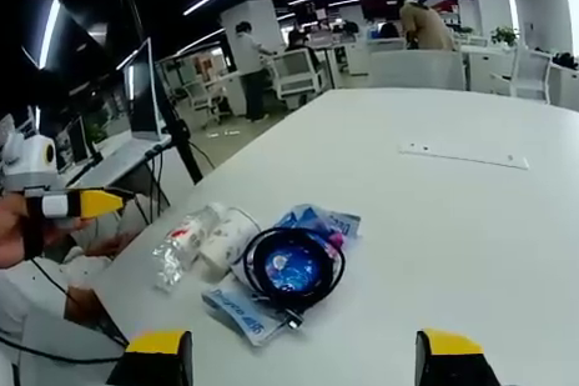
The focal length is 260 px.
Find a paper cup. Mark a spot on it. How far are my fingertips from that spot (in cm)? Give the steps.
Where the fingertips would meet: pixel (319, 324), depth ≈ 12.8 cm
Paper cup: pixel (227, 241), depth ≈ 34.3 cm
Forward = object depth - fingertip depth = 34.3 - 12.8 = 21.5 cm
Right of the fingertips ≈ -10.4 cm
Down from the fingertips ≈ -2.1 cm
Total distance = sqrt(forward^2 + right^2 + down^2) = sqrt(21.5^2 + (-10.4)^2 + (-2.1)^2) = 24.0 cm
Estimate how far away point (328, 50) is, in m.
3.382
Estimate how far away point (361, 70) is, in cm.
502.8
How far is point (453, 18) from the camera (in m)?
3.473
